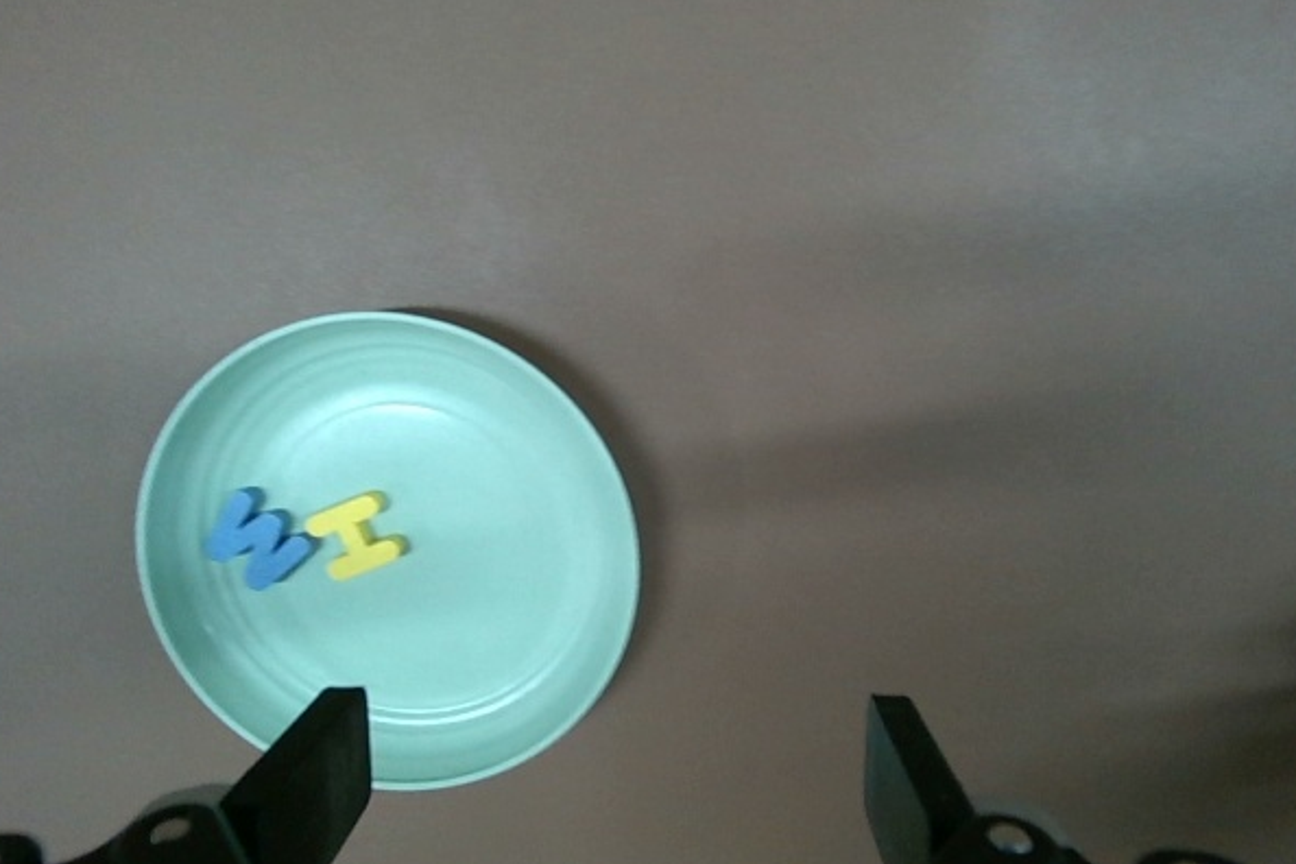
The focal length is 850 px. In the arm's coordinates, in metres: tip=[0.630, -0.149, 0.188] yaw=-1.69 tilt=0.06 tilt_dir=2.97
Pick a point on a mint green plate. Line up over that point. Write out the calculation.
Mint green plate: at (483, 642)
Where the gripper would land: (649, 496)
Error right in the picture ≈ -0.072 m
Error up in the picture ≈ -0.061 m
Picture right, in the arm's axes = (cos(yaw), sin(yaw)) = (cos(-1.69), sin(-1.69)) = (-0.119, -0.993)
Picture up, in the arm's axes = (-sin(yaw), cos(yaw)) = (0.993, -0.119)
Move = error right × picture right + error up × picture up = -0.072 × (-0.119, -0.993) + (-0.061) × (0.993, -0.119) = (-0.052, 0.079) m
Goal = tip + move = (0.630, -0.149) + (-0.052, 0.079) = (0.578, -0.070) m
Distance to move = √((-0.052)² + 0.079²) = 0.095 m
Lined up to begin with (within 0.02 m)? 0.095 ≥ 0.02, so no
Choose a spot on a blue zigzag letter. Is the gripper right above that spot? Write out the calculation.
Blue zigzag letter: at (241, 533)
Where the gripper would land: (649, 496)
Error right in the picture ≈ -0.168 m
Error up in the picture ≈ -0.009 m
Picture right, in the arm's axes = (cos(yaw), sin(yaw)) = (cos(-1.69), sin(-1.69)) = (-0.119, -0.993)
Picture up, in the arm's axes = (-sin(yaw), cos(yaw)) = (0.993, -0.119)
Move = error right × picture right + error up × picture up = -0.168 × (-0.119, -0.993) + (-0.009) × (0.993, -0.119) = (0.011, 0.168) m
Goal = tip + move = (0.630, -0.149) + (0.011, 0.168) = (0.641, 0.019) m
Distance to move = √(0.011² + 0.168²) = 0.168 m
Lined up (within 0.02 m)? 0.168 ≥ 0.02, so no
